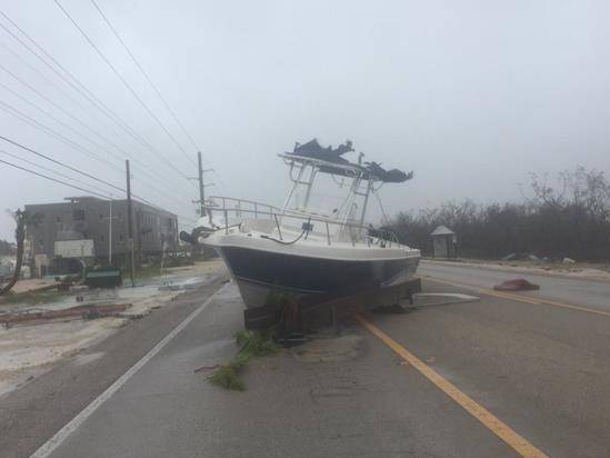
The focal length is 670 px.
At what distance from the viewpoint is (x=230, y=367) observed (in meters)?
7.90

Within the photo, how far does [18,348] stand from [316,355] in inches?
249

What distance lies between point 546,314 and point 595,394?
5801mm

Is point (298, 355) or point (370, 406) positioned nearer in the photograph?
point (370, 406)

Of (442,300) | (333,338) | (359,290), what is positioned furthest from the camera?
(442,300)

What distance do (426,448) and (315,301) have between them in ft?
21.9

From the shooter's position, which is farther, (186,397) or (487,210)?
(487,210)

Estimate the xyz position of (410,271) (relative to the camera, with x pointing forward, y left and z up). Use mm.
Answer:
(17759, -2787, -1130)

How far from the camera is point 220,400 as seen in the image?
6.82m

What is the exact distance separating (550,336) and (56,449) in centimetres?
666

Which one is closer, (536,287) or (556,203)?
(536,287)

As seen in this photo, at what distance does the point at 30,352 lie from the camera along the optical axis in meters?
11.6

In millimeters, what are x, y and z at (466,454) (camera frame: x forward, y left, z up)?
(4708, -1121, -1566)

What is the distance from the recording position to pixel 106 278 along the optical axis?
31493 millimetres

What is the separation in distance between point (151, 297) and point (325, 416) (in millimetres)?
19025

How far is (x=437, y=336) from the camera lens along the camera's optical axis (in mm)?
9979

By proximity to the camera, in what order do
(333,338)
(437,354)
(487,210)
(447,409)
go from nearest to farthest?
1. (447,409)
2. (437,354)
3. (333,338)
4. (487,210)

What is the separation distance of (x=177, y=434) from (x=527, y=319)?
7.24 meters

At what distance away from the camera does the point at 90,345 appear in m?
12.2

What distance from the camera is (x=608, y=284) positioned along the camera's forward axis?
18.9 metres

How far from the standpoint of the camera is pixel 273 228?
1280 cm

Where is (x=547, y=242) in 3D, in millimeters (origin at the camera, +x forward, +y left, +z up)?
(42625, -15296, -875)

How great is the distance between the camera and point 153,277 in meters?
41.7
